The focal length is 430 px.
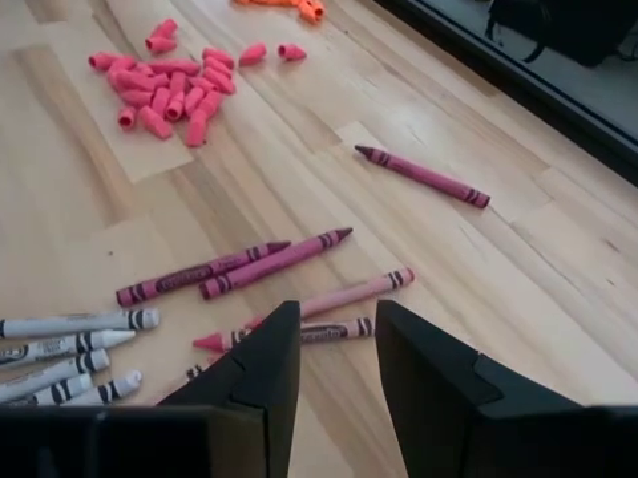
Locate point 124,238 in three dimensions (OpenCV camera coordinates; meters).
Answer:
(-0.105, 0.000, 0.228)

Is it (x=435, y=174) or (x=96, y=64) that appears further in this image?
(x=96, y=64)

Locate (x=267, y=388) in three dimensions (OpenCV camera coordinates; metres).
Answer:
(-0.007, 0.022, 0.062)

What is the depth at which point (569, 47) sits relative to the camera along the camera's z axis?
2.01 meters

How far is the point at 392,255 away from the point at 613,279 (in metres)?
0.13

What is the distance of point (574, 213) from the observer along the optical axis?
0.28 meters

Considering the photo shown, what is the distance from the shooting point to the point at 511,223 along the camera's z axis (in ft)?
0.88

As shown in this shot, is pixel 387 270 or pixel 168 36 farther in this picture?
pixel 168 36

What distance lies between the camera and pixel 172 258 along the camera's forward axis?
8.82 inches

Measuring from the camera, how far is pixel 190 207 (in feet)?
0.81

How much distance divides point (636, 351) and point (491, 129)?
176 millimetres

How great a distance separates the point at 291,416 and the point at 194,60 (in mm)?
321

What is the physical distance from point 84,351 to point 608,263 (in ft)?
0.94

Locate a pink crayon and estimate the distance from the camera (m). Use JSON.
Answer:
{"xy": [378, 287], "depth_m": 0.225}

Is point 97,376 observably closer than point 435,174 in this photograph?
Yes

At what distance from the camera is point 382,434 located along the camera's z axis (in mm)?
182

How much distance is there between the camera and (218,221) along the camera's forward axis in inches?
9.55

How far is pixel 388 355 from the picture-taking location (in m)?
0.09
